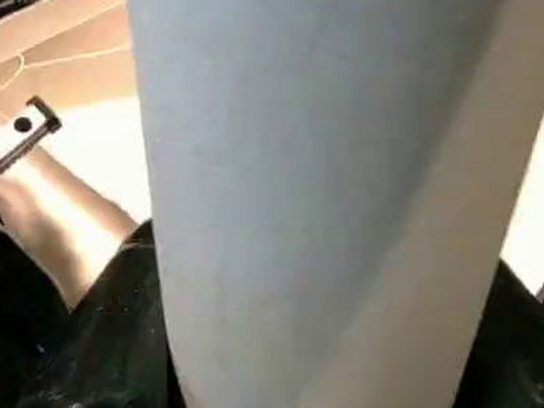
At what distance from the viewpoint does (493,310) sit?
0.08 metres

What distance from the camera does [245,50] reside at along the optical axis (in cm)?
4.4

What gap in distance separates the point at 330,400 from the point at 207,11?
4.6 cm

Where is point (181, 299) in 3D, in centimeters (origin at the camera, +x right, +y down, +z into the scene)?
(-1.1, 1.1, 6.4)

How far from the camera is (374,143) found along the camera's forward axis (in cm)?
4.7

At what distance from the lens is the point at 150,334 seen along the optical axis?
0.07 m

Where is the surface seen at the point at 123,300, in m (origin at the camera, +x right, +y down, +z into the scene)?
(-0.021, 0.014, 0.075)

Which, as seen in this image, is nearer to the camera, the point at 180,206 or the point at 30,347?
the point at 180,206

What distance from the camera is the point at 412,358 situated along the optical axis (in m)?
0.06

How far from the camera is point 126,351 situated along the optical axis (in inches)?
2.71

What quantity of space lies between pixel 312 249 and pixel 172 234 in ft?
0.06

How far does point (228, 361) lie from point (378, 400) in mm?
19

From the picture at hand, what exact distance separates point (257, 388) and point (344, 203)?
0.03 m

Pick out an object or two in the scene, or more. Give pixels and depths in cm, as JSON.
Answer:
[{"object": "leg", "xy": [334, 158], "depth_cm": 4.7}]

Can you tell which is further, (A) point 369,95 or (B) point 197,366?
(B) point 197,366

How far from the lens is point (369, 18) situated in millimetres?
41

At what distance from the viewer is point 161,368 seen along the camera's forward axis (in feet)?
0.23

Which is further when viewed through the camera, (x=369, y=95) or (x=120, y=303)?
(x=120, y=303)
